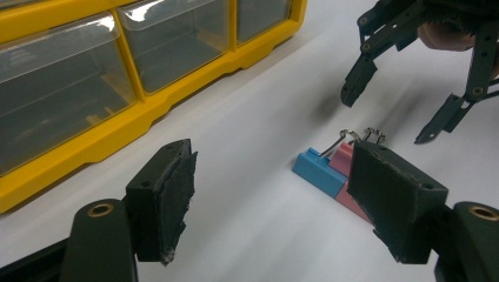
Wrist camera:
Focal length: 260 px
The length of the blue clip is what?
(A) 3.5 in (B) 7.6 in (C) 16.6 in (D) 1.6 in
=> D
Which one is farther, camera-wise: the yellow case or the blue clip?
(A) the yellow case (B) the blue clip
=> B
